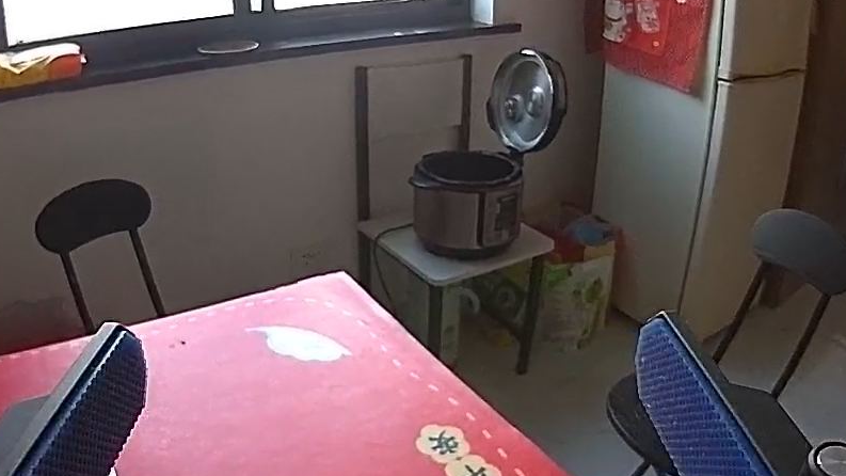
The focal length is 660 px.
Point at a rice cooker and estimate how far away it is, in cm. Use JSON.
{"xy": [463, 190], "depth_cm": 153.4}
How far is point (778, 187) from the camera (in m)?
1.851
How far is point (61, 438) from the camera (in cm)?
8.4
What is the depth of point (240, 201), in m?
1.648
